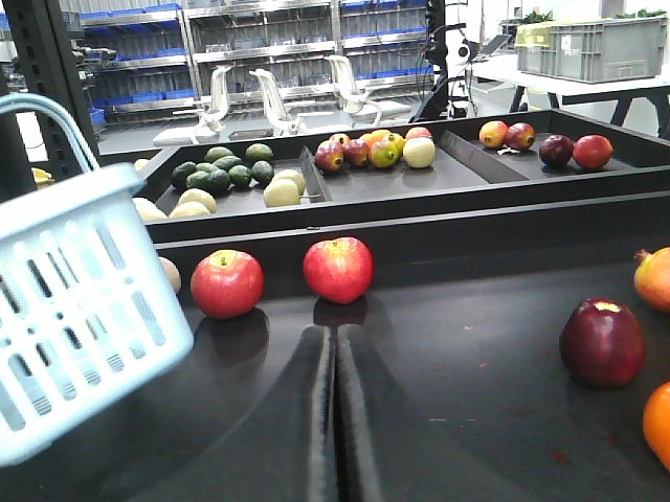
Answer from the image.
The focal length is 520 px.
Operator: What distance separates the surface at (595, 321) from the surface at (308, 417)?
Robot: 494 mm
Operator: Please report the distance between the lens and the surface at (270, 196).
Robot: 1063 mm
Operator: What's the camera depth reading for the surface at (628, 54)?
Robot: 1997 mm
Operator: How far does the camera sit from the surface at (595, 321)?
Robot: 498 mm
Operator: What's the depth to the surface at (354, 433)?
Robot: 79 mm
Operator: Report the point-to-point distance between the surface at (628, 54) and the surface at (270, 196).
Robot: 1686 mm
